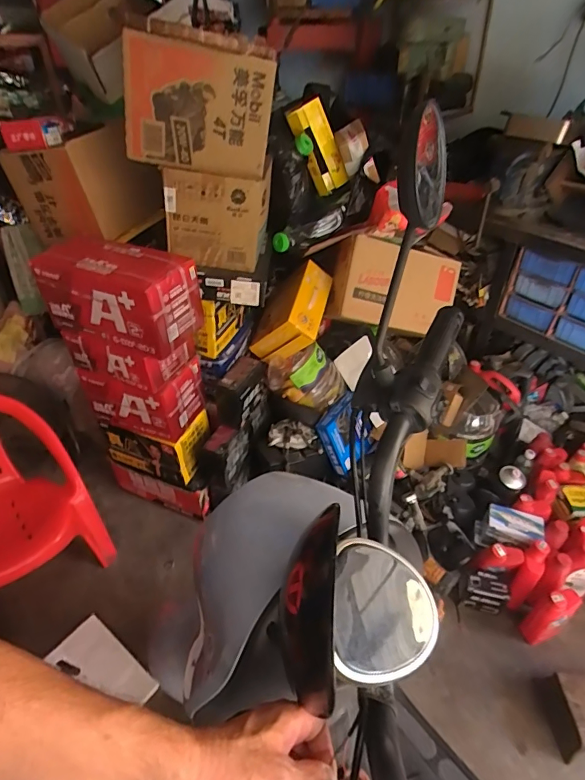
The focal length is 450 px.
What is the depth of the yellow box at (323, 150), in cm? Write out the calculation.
Opposite edges: (300, 103), (335, 189)
Physical size ≈ 32.8 cm
Size in pixels = sqrt((335 - 300)^2 + (189 - 103)^2) = 93 px
Depth = focal length * physical size / size in pixels = 450 * 32.8 / 93 = 158.7 cm
